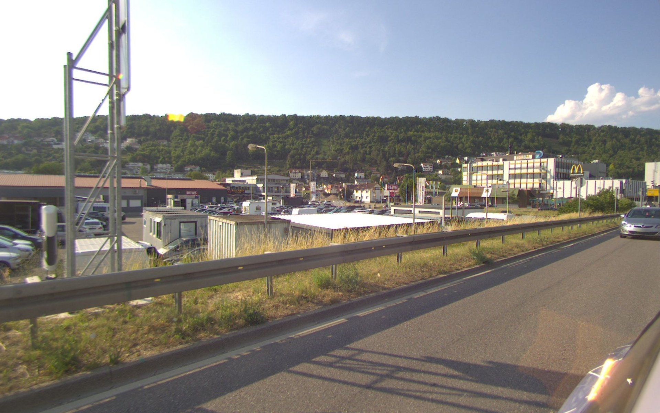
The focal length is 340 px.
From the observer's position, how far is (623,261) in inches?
348

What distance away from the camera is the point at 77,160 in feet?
13.5

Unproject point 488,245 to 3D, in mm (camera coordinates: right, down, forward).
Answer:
(4877, 1230, 10175)

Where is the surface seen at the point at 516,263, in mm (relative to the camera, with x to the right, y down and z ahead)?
(4790, 1461, 8557)

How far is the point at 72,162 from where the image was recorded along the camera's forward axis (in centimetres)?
412

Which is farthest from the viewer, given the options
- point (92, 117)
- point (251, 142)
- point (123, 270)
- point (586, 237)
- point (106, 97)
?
point (586, 237)

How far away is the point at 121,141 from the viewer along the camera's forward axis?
4.45m

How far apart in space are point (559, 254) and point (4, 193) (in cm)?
4185

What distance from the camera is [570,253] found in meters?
10.3

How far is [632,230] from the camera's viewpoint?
15.6 m

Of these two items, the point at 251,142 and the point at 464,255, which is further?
the point at 251,142

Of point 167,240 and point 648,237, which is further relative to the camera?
point 167,240

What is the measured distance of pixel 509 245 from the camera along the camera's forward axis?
10.6 m

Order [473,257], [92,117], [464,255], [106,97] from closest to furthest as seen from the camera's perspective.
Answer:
[106,97] → [92,117] → [473,257] → [464,255]

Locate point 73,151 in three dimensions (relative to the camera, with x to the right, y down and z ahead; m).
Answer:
(-3.37, -0.66, 4.57)

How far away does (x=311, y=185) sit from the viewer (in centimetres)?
7560

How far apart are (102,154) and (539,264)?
30.8ft

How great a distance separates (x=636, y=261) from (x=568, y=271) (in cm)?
308

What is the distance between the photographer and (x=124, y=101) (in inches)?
180

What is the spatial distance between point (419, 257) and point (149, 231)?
71.5 feet

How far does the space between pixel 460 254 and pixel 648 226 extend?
42.3 ft

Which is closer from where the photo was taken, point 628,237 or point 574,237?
point 574,237

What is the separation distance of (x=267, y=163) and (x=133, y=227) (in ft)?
106
